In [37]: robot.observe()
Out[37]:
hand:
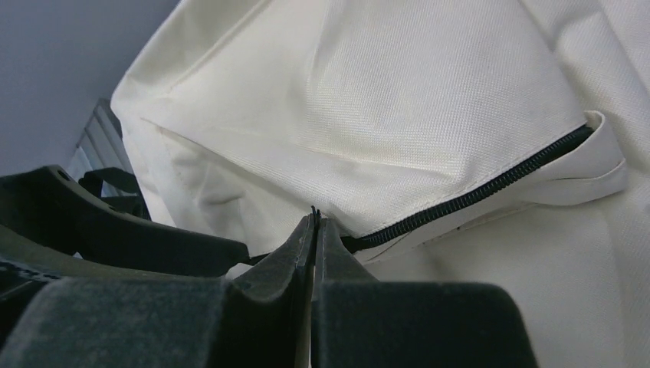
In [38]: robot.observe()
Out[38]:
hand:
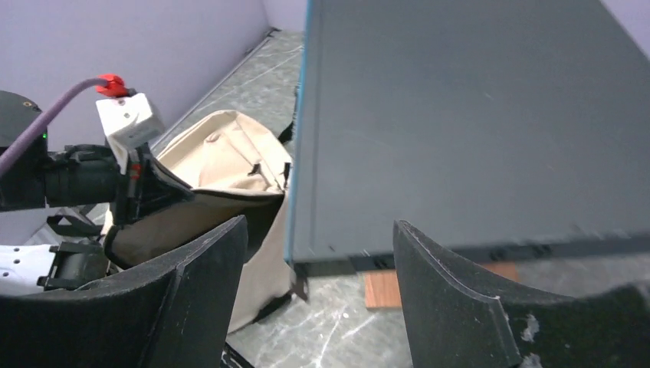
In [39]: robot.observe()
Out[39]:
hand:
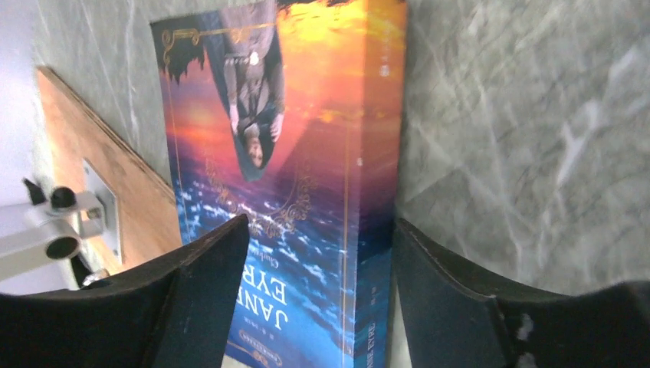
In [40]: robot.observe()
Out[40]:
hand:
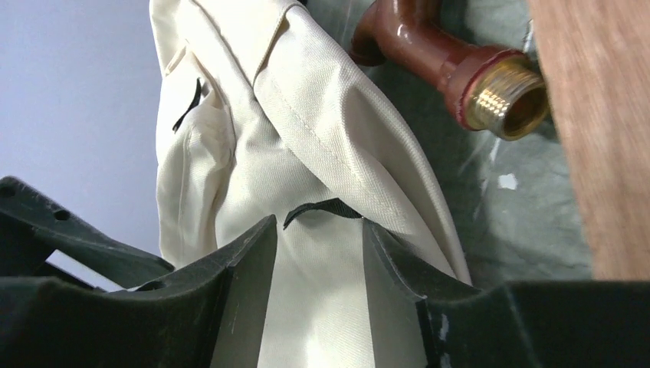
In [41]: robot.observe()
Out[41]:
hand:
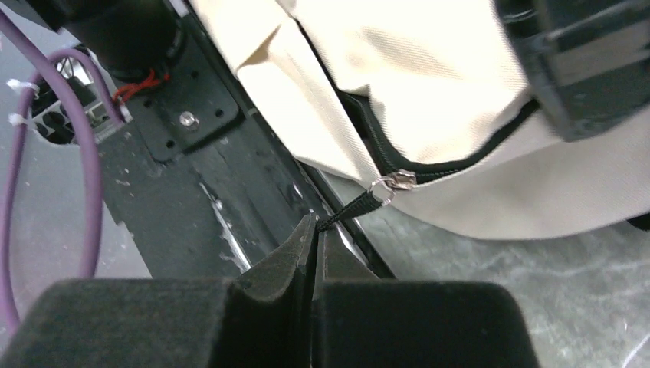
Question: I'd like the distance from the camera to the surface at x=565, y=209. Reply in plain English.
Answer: 6.5in.

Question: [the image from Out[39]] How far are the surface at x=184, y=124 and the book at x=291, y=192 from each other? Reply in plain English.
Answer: Roughly 3.5in.

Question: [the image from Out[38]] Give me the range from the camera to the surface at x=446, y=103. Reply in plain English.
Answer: Approximately 11.0in.

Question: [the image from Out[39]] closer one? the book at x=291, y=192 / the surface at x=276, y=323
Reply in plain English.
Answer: Looks like the book at x=291, y=192.

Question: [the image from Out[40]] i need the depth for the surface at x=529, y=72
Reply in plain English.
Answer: That's 3.8in.

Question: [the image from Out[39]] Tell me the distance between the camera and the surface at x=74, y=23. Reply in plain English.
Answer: 14.3in or so.

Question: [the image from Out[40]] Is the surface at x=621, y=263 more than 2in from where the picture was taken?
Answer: Yes.

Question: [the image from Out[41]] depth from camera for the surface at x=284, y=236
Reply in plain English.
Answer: About 8.5in from the camera.

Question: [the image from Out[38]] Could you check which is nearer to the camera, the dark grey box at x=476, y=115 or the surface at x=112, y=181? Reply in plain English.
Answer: The dark grey box at x=476, y=115 is in front.

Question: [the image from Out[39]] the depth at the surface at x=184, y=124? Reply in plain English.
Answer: It's 7.6in away.

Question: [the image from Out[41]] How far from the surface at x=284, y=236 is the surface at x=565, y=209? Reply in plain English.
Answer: About 6.2in.

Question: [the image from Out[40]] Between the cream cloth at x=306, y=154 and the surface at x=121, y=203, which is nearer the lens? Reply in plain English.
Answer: The cream cloth at x=306, y=154 sits closer.

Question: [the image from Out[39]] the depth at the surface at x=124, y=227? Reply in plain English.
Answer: Approximately 14.7in.

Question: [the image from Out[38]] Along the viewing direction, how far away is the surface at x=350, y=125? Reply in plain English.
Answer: Depth: 11.4in.

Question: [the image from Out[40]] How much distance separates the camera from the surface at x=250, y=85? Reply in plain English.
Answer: Roughly 7.3in.

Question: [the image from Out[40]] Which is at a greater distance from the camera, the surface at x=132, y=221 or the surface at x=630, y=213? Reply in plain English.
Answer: That's the surface at x=132, y=221.

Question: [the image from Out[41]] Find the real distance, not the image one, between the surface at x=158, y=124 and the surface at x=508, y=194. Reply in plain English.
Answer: Straight line: 9.2in.

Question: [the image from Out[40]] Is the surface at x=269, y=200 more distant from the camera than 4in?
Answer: Yes.

